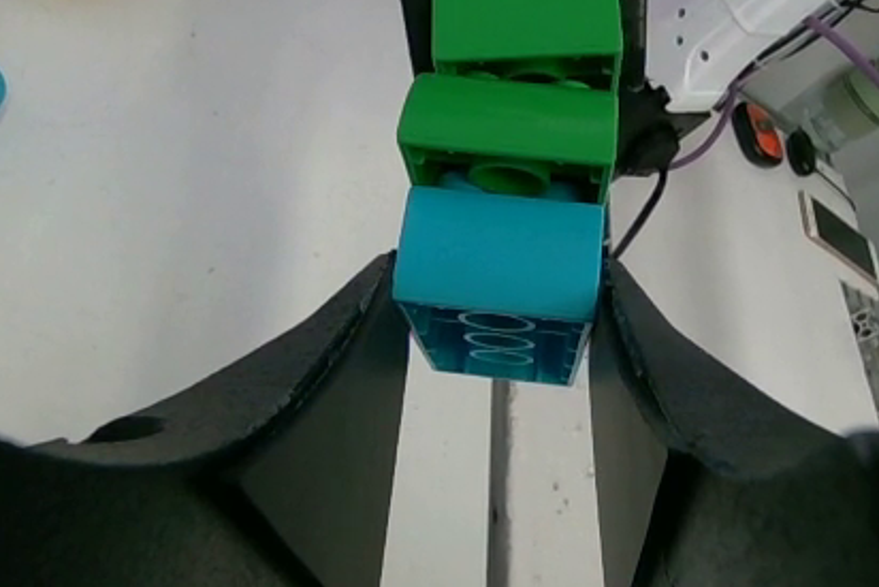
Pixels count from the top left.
> Can you estimate how wide the green brick at (521, 137) actually is? Answer in inches.
0.7 inches
> What is the true length of the green brick at (521, 137), not its size in pixels? Answer in inches.
1.3 inches
> Guess how far the green brick at (521, 137) is from the lens. Answer in inches.
4.9 inches
